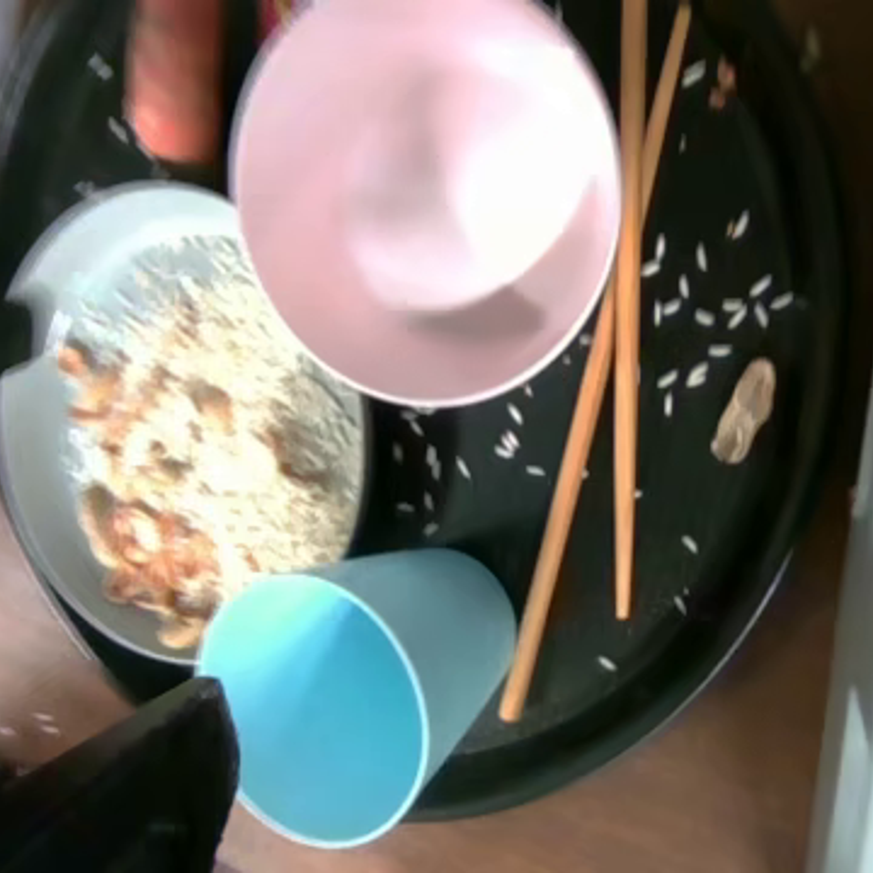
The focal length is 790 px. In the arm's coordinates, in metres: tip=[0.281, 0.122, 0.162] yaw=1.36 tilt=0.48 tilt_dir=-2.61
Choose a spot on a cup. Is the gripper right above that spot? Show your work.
Cup: pixel (360, 646)
Going straight down, the gripper lands at: (732, 503)
Error right in the picture ≈ -0.121 m
Error up in the picture ≈ -0.052 m
Picture right, in the arm's axes = (cos(yaw), sin(yaw)) = (cos(1.36), sin(1.36)) = (0.209, 0.978)
Picture up, in the arm's axes = (-sin(yaw), cos(yaw)) = (-0.978, 0.209)
Move = error right × picture right + error up × picture up = -0.121 × (0.209, 0.978) + (-0.052) × (-0.978, 0.209) = (0.026, -0.129) m
Goal = tip + move = (0.281, 0.122) + (0.026, -0.129) = (0.307, -0.007) m
Distance to move = √(0.026² + (-0.129)²) = 0.132 m
Lined up (within 0.02 m)? 0.132 ≥ 0.02, so no
